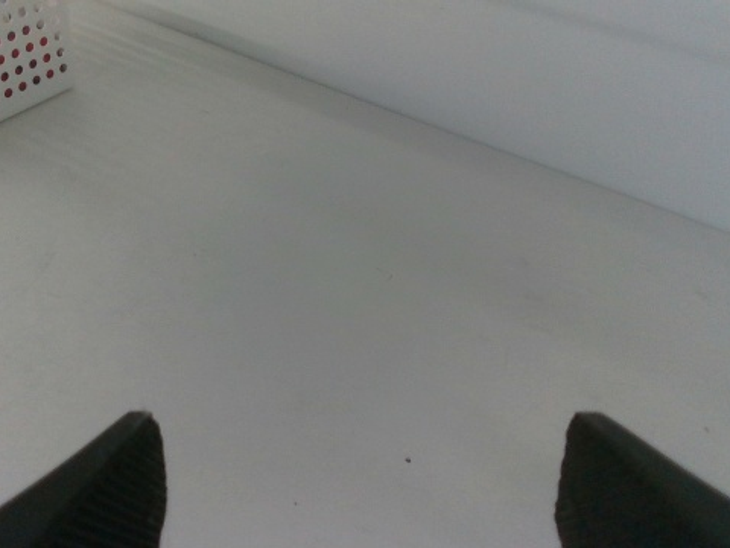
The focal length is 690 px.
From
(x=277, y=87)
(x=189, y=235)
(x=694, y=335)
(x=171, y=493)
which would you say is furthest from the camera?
(x=277, y=87)

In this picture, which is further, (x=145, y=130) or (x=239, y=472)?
(x=145, y=130)

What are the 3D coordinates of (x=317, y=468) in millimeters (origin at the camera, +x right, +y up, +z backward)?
(-28, -111, -395)

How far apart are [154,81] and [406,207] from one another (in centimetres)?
31.1

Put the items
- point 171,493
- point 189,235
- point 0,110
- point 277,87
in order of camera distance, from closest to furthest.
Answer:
1. point 171,493
2. point 189,235
3. point 0,110
4. point 277,87

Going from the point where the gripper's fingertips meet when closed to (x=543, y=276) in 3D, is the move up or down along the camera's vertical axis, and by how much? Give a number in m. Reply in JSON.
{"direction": "up", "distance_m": 0.030}

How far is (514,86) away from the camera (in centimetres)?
62.7

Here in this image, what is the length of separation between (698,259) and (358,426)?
321mm

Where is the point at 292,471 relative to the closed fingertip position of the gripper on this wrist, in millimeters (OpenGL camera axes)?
(-42, -81, -273)

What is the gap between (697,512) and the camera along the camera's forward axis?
0.085 metres

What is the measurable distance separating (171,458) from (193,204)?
0.776ft

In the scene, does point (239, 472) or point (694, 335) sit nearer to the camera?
point (239, 472)

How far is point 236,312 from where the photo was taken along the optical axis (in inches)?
18.84

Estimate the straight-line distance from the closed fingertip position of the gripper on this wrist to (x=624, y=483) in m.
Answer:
0.041

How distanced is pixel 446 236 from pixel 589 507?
454mm

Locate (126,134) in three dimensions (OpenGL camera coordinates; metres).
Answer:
(-0.220, 0.128, -0.626)

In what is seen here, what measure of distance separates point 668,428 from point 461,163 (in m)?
0.295

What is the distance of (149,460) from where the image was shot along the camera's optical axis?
106mm

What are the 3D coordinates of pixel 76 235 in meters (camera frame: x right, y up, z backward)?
(-0.223, 0.030, -0.525)

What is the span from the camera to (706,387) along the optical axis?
46.3cm

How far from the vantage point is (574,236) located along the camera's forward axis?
57.0 centimetres

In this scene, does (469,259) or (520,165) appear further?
(520,165)

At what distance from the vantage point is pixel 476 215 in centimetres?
58.1

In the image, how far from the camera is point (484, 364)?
463 mm

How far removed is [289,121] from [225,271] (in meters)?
0.215

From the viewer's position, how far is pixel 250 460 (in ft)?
1.299

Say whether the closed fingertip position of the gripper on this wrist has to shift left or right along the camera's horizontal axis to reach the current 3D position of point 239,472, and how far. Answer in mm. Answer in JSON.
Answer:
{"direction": "left", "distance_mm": 72}
